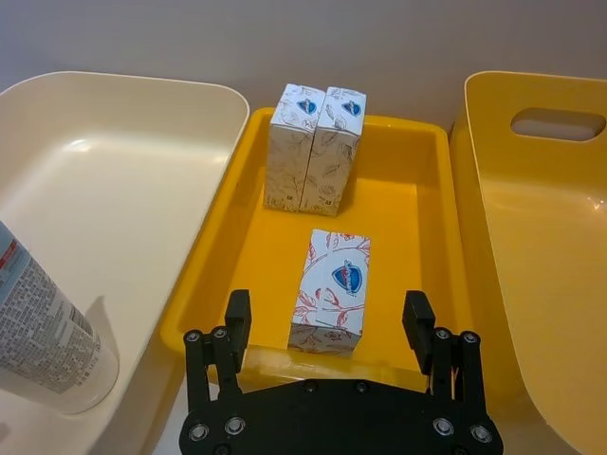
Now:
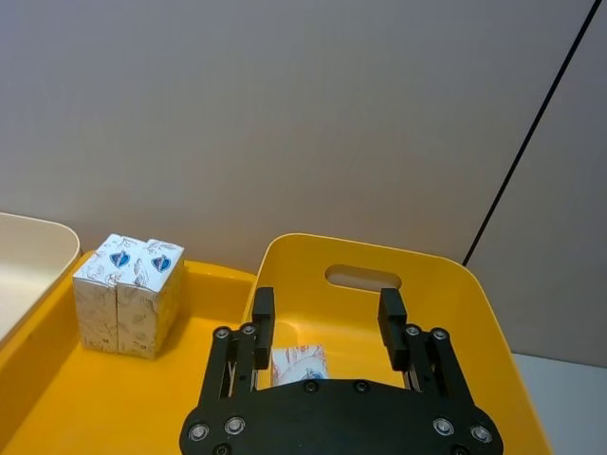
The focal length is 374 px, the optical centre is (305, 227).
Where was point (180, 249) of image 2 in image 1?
[363, 96]
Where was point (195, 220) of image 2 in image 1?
[369, 65]
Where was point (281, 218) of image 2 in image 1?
[473, 53]
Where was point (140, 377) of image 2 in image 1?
hidden
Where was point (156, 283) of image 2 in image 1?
[356, 127]
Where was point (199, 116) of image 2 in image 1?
out of view
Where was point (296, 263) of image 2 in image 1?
[482, 108]
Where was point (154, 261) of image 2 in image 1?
[344, 106]
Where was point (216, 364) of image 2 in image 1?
on the gripper
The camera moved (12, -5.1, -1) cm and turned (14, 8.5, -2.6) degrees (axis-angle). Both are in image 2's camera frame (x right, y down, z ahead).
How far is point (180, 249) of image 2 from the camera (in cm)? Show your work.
Match in image 1: (363, 96)
Lens distortion: small
Corrected for the turn = (363, 96) rotated by (-14, -8.5, 2.6) degrees = (309, 195)
Disparity in x = 309 - 180 = 129 px
Pixels from centre = 309 - 305 = 4 px
Depth = (focal length * move right - pixels from centre * move ahead) / disparity = (374 * 12 - 4 * (-1)) / 129 = (4488 - (-4)) / 129 = 4492 / 129 = 34.8 cm
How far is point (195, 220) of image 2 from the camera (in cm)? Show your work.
Match in image 1: (369, 65)
Lens distortion: small
Corrected for the turn = (369, 65) rotated by (-14, -8.5, 2.6) degrees = (315, 168)
Disparity in x = 315 - 195 = 120 px
Pixels from centre = 315 - 305 = 10 px
Depth = (focal length * move right - pixels from centre * move ahead) / disparity = (374 * 12 - 10 * (-1)) / 120 = (4488 - (-10)) / 120 = 4498 / 120 = 37.5 cm
